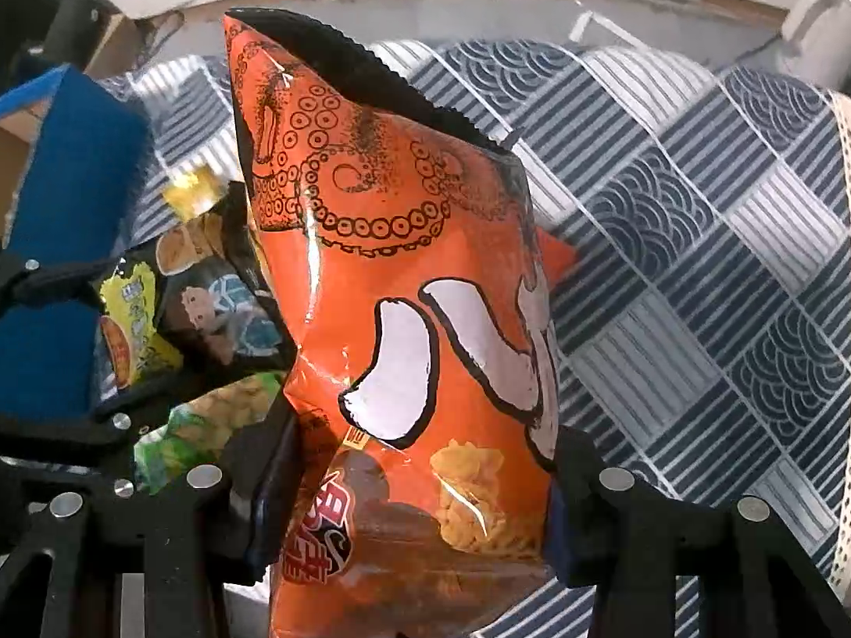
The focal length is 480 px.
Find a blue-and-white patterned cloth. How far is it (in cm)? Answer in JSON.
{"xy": [706, 306], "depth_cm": 26.7}
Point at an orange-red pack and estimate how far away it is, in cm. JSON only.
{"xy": [393, 225], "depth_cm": 8.2}
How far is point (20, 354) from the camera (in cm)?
26.8
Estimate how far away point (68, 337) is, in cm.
32.0
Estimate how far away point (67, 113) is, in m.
0.302
